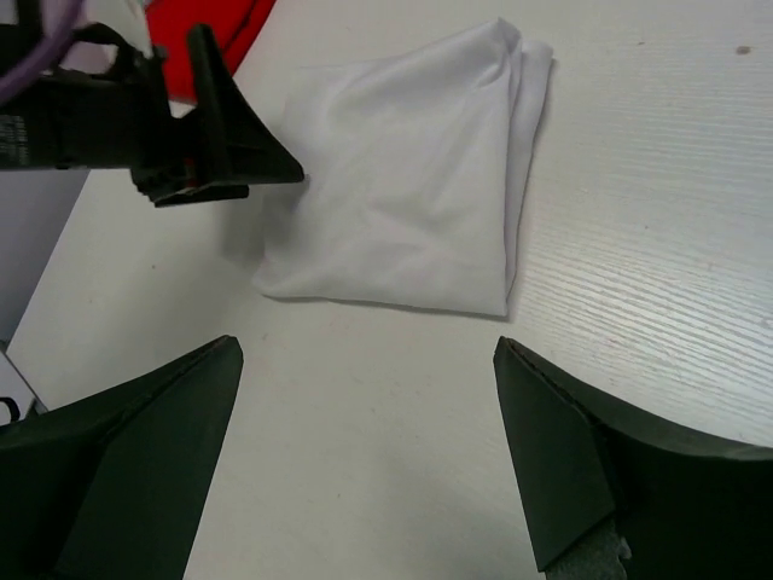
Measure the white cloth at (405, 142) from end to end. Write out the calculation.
True size ≈ 18.6 cm
Edges: (378, 301), (422, 48)
Apparent size = √((422 - 378)² + (301 - 48)²) = 257 px
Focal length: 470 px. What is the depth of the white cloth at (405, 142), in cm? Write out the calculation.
Depth = focal length × true size / apparent size = 470 × 18.6 / 257 = 34.0 cm
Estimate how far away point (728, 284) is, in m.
0.238
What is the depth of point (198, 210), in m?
0.499
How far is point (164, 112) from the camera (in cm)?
31.1
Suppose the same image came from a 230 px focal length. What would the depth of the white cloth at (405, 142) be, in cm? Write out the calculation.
Depth = focal length × true size / apparent size = 230 × 18.6 / 257 = 16.6 cm
